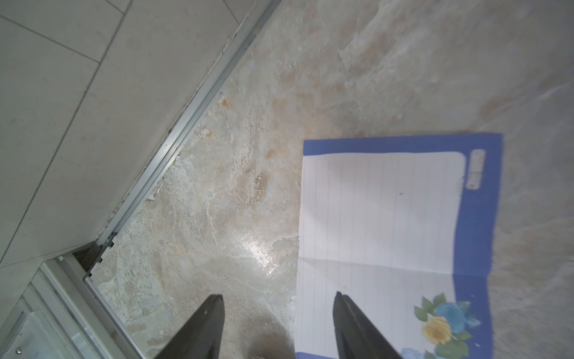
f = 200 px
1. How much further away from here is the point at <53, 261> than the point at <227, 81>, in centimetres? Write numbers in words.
six centimetres
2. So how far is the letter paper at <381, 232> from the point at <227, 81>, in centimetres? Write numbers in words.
sixteen centimetres
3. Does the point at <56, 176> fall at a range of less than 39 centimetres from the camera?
yes
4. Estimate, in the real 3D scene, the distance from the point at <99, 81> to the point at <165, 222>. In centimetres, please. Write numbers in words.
twelve centimetres
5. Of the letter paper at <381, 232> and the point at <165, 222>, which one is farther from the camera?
the point at <165, 222>
